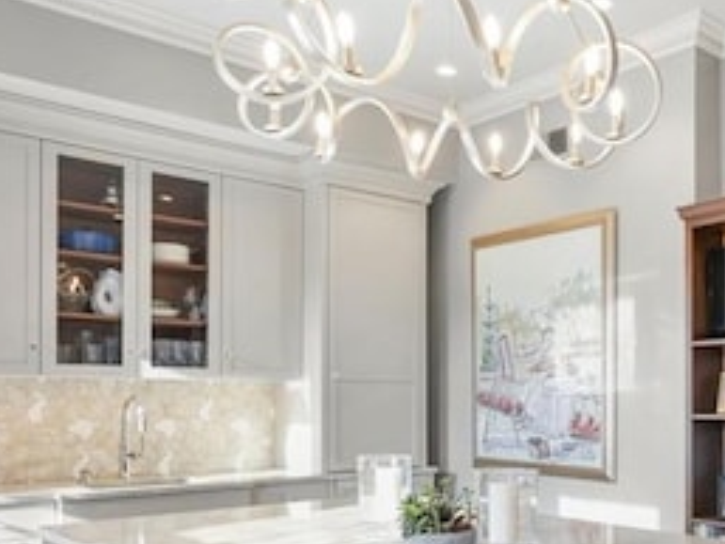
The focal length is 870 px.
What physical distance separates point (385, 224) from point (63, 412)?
190 centimetres

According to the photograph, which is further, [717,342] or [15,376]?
[15,376]

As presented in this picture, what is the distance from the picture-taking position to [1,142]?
14.1ft

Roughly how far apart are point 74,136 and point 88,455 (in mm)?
1505

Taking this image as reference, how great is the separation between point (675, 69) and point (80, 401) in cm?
326

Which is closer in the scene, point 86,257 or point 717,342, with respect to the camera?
point 717,342

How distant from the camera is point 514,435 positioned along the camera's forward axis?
453cm

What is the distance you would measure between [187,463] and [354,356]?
1041 mm

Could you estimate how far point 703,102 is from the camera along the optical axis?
3.81 meters

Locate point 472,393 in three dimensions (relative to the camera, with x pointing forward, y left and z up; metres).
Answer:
(4.90, -0.63, -0.69)

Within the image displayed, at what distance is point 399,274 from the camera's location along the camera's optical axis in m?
5.09

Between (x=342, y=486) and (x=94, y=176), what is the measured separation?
6.29 feet

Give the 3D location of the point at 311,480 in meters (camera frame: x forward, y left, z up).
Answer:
(4.64, 0.25, -1.11)

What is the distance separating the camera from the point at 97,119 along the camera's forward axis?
4.44 m

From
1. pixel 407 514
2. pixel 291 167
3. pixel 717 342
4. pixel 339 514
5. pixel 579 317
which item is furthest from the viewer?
pixel 291 167

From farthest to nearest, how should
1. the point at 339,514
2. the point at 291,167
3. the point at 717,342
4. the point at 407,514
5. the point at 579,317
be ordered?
the point at 291,167 > the point at 579,317 > the point at 717,342 > the point at 339,514 > the point at 407,514

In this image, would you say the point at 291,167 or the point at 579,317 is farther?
the point at 291,167

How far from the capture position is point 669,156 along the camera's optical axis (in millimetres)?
3855

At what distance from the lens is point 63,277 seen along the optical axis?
14.4 feet

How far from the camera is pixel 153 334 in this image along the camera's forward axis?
4550mm

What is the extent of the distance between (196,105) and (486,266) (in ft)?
5.38

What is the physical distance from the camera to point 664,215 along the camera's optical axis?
12.6 ft

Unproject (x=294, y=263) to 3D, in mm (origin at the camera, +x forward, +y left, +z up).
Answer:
(4977, 331, 24)
